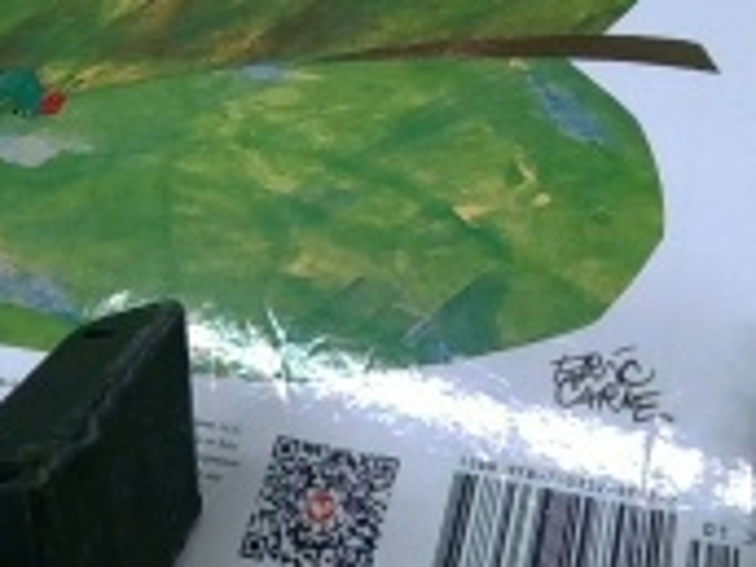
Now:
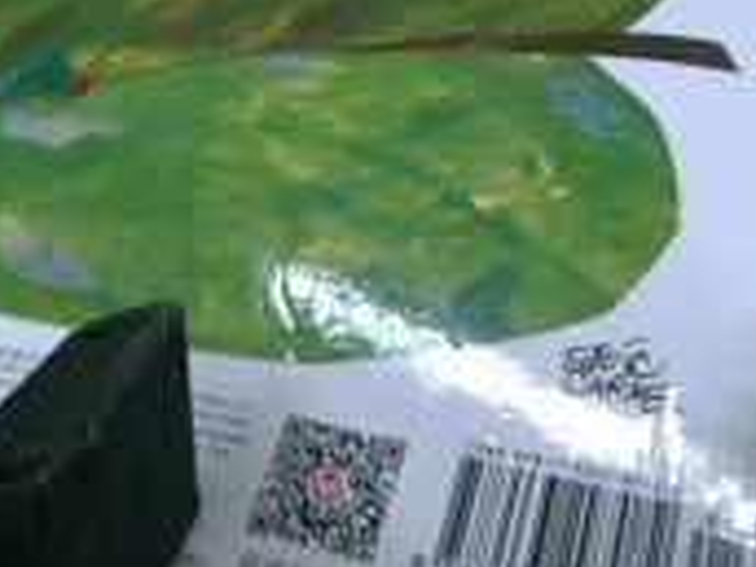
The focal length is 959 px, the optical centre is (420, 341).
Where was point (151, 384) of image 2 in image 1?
on the gripper
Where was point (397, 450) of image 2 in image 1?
moved
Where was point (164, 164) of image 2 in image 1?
moved
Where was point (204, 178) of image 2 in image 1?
moved
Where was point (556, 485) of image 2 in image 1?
moved
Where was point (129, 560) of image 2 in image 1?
on the gripper
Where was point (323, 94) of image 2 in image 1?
moved
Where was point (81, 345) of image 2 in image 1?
on the gripper
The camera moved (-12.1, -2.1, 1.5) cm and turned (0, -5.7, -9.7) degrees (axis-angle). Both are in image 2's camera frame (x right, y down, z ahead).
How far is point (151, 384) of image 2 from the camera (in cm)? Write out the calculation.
In image 1: it moves with the camera, so can't triangulate
Depth by eye ~ 8.2 cm
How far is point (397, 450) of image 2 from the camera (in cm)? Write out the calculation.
In image 1: it moved, so can't triangulate
Depth by eye ~ 9.6 cm
